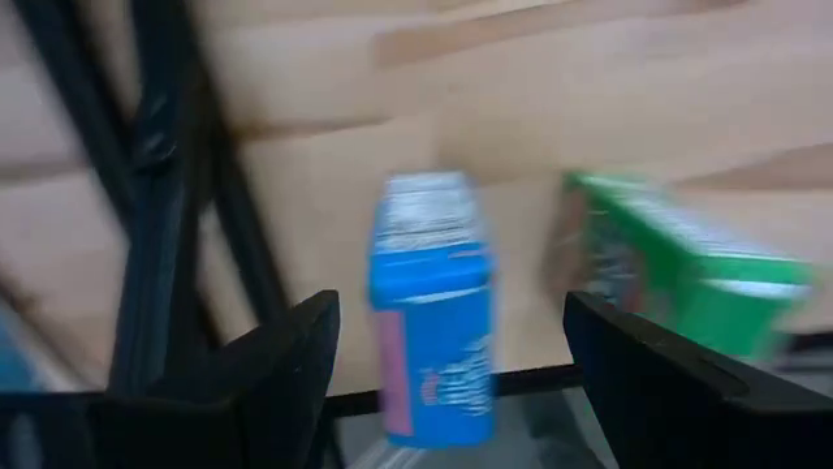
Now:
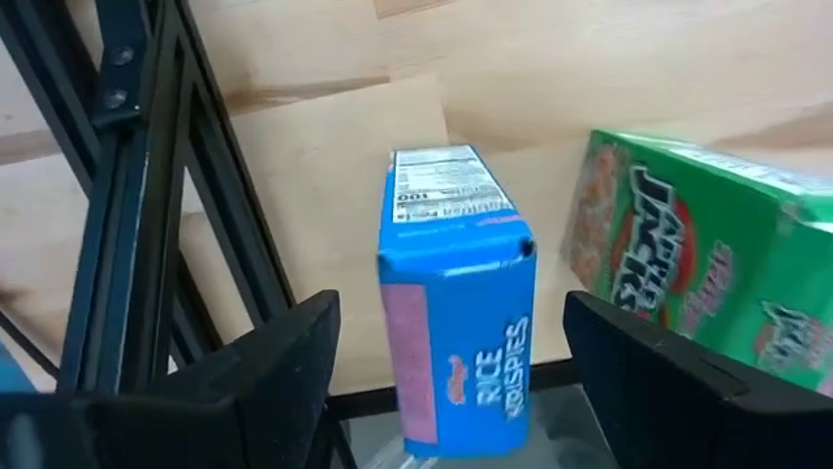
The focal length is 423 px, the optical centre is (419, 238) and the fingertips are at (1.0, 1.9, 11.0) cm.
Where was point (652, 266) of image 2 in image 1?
[610, 298]
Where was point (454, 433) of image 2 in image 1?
[428, 428]
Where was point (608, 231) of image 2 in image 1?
[575, 262]
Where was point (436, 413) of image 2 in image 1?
[412, 412]
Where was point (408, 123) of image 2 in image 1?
[402, 155]
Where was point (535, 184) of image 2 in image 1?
[514, 214]
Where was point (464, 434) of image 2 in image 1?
[436, 429]
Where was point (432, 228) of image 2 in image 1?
[412, 257]
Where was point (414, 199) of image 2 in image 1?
[399, 230]
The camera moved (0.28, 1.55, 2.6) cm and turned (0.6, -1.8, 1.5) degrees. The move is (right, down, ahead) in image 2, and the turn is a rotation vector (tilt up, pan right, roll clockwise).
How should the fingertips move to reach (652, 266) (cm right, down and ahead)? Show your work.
Same point in image 1: (610, 298)
Lens distortion: small
Without the rotation = (610, 298) rotated by (-0.6, 1.8, -1.5) degrees = (628, 298)
Shift in y = 298 - 266 = 32 px
Pixels from centre = 298 - 238 = 60 px
Depth = (focal length * move down - pixels from centre * move ahead) / shift = (423 * 1.55 - 60 * 2.6) / 32 = (655.65 - 156) / 32 = 499.65 / 32 = 15.6 cm
Right of the camera = (x - centre x) * depth / focal length = (652 - 419) * 15.6 / 423 = 8.6 cm
Down from the camera = (y - centre y) * depth / focal length = (266 - 238) * 15.6 / 423 = 1.0 cm
Offset = (right, down, depth) - fingertips = (8.6, 1.0, 15.6) - (1.0, 1.9, 11.0) = (7.6, -0.9, 4.6) cm
Between the fingers? no
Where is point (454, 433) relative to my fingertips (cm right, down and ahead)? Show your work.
Same point in image 1: (428, 428)
Lens distortion: small
Without the rotation = (428, 428) rotated by (-0.6, 1.8, -1.5) degrees = (446, 433)
Shift in x = 446 - 454 = -8 px, too small to triangulate
Depth: about 13.2 cm
Right of the camera = (x - centre x) * depth / focal length = (454 - 419) * 13.2 / 423 = 1.1 cm
Down from the camera = (y - centre y) * depth / focal length = (433 - 238) * 13.2 / 423 = 6.1 cm
Offset = (right, down, depth) - fingertips = (1.1, 6.1, 13.2) - (1.0, 1.9, 11.0) = (0.1, 4.2, 2.2) cm
Between the fingers? no
